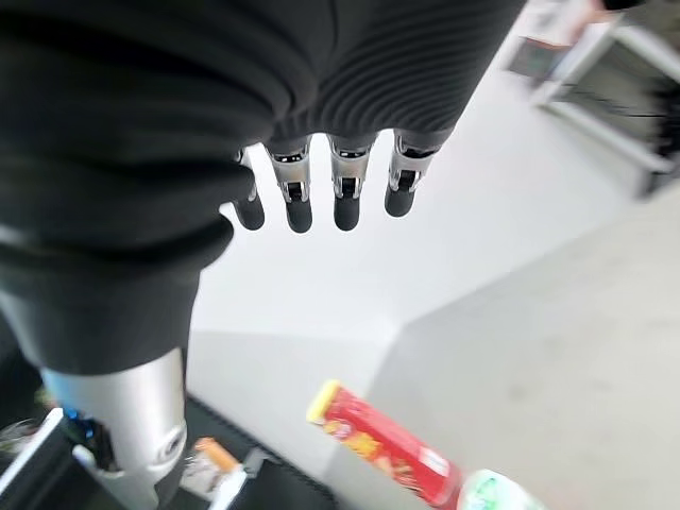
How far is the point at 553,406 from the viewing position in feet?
1.278

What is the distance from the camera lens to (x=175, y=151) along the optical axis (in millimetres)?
45

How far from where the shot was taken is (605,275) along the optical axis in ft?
1.503

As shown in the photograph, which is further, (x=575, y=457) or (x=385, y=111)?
(x=575, y=457)

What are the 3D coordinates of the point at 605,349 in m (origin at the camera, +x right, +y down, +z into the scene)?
(0.315, 0.087, 0.376)

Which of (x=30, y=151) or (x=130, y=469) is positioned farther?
(x=130, y=469)

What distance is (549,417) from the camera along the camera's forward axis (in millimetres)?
385

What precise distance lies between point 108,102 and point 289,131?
4.5cm

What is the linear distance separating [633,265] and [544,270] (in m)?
0.198

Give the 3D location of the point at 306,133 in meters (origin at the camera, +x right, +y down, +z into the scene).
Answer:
(-0.004, -0.032, 0.077)

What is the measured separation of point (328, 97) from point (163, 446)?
7.5 centimetres

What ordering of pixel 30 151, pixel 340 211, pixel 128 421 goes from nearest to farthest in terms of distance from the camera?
pixel 30 151
pixel 128 421
pixel 340 211

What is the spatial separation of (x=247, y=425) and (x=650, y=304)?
94.1cm

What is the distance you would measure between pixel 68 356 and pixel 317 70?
0.059 meters

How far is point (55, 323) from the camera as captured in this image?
0.049 meters

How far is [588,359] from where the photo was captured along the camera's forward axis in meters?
0.389

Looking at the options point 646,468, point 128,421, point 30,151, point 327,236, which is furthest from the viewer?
point 327,236

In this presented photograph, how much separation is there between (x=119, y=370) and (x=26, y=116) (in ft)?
0.127

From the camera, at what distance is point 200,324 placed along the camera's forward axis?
1068mm

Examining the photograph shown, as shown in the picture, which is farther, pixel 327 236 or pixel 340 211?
pixel 327 236

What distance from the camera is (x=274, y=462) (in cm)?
81.9

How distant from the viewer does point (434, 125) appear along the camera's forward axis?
7.9cm

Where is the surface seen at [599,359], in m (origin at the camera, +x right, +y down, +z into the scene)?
(0.308, 0.099, 0.374)
